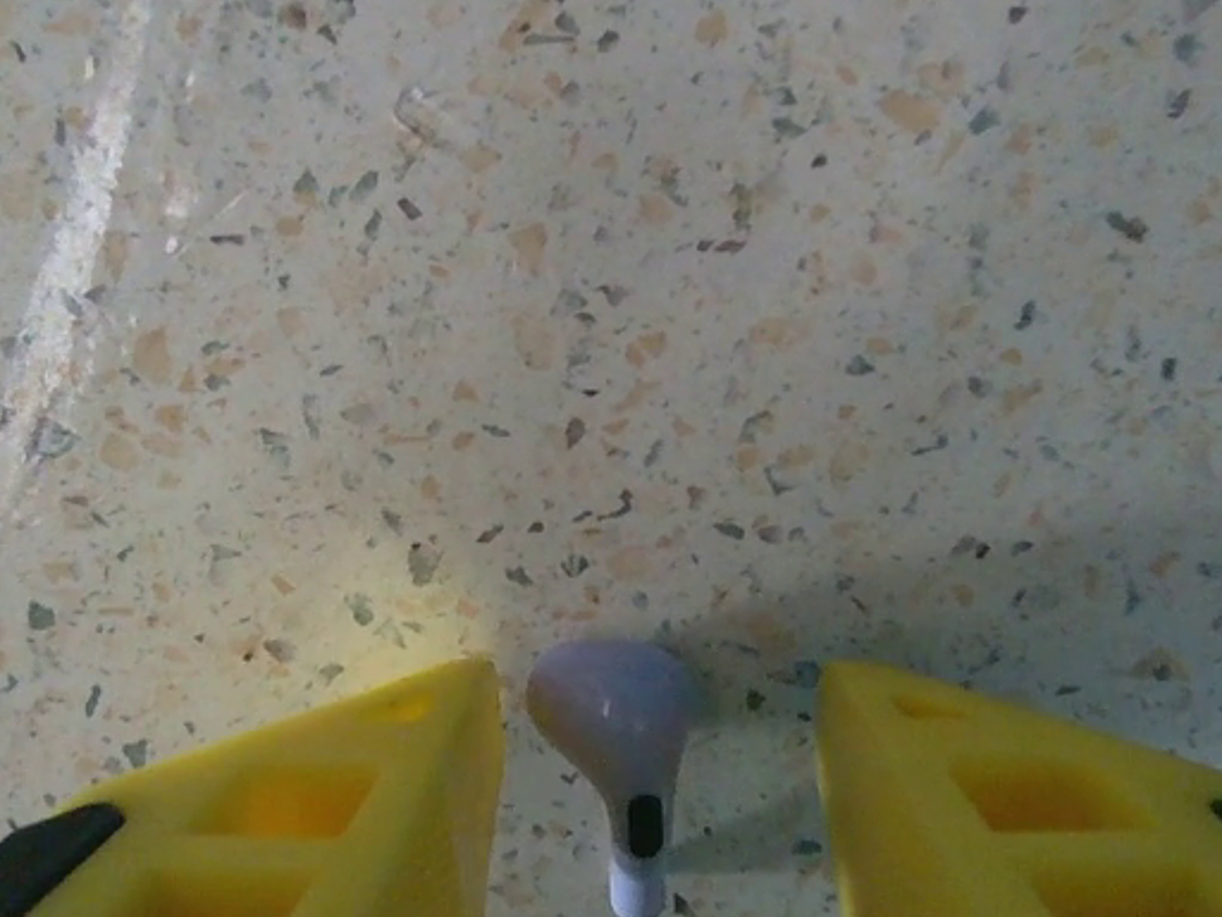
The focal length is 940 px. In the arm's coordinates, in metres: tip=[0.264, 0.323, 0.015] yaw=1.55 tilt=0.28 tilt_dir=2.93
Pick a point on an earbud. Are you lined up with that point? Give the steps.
Earbud: at (616, 705)
Going straight down, the gripper lands at: (657, 705)
Offset right in the picture: about -0.004 m
Offset up in the picture: about 0.004 m
Picture right, in the arm's axes = (cos(yaw), sin(yaw)) = (cos(1.55), sin(1.55)) = (0.021, 1.000)
Picture up, in the arm's axes = (-sin(yaw), cos(yaw)) = (-1.000, 0.021)
Move = offset right * picture right + offset up * picture up = -0.004 * (0.021, 1.000) + 0.004 * (-1.000, 0.021) = (-0.004, -0.004) m
Goal = tip + move = (0.264, 0.323) + (-0.004, -0.004) = (0.260, 0.319) m
Length of the move = sqrt((-0.004)^2 + (-0.004)^2) = 0.006 m
Lined up (within 0.02 m)? 0.006 < 0.02, so yes
